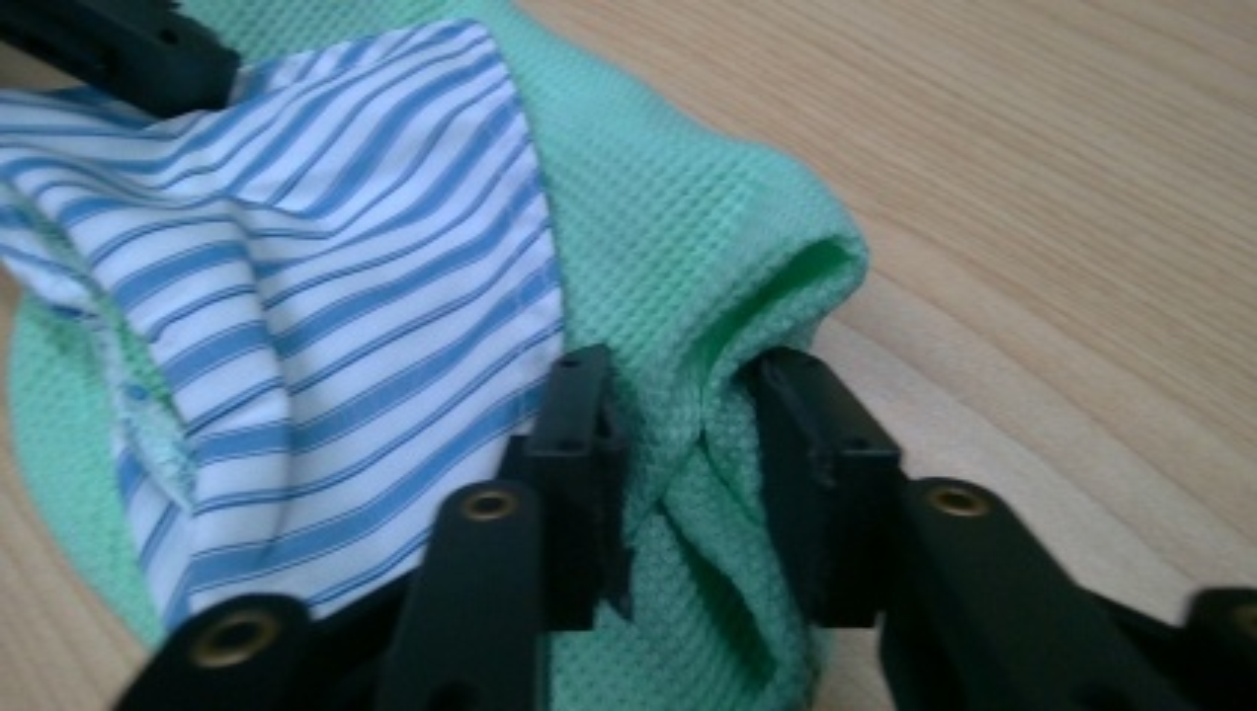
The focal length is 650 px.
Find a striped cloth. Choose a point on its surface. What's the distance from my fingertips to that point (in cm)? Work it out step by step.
Where the fingertips would meet: at (678, 392), depth ≈ 11.2 cm
Striped cloth: at (297, 279), depth ≈ 9.8 cm
Forward = object depth - fingertip depth = 9.8 - 11.2 = -1.4 cm
Right of the fingertips ≈ -5.9 cm
Down from the fingertips ≈ -1.8 cm
Straight-line distance = sqrt(forward^2 + right^2 + down^2) = sqrt((-1.4)^2 + (-5.9)^2 + (-1.8)^2) = 6.3 cm
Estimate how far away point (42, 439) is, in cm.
9.6
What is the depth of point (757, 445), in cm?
8.5
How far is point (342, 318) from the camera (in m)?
0.096
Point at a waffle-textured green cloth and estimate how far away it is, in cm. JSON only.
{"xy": [653, 223], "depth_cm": 9.3}
